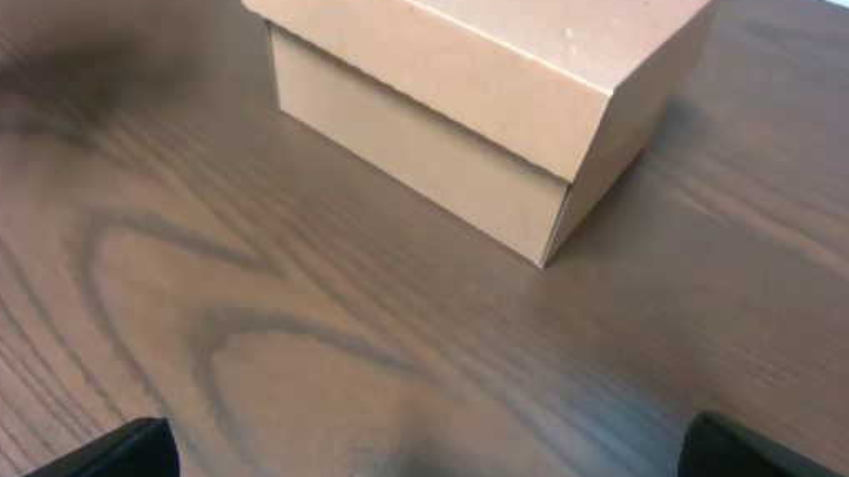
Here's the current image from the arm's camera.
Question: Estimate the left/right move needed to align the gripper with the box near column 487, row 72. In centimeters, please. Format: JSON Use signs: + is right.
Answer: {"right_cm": 2.5}

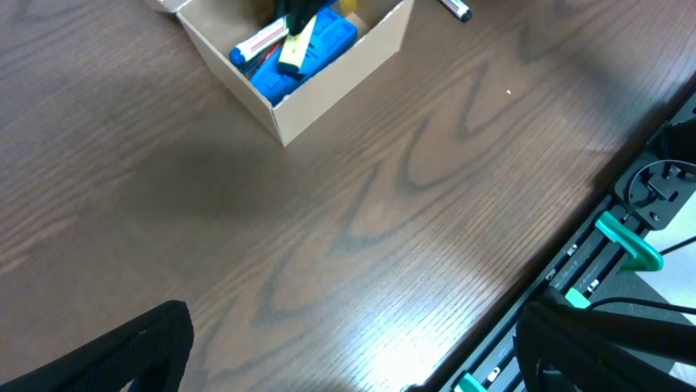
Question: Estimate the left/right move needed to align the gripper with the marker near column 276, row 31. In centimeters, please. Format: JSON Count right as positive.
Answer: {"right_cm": -6.9}

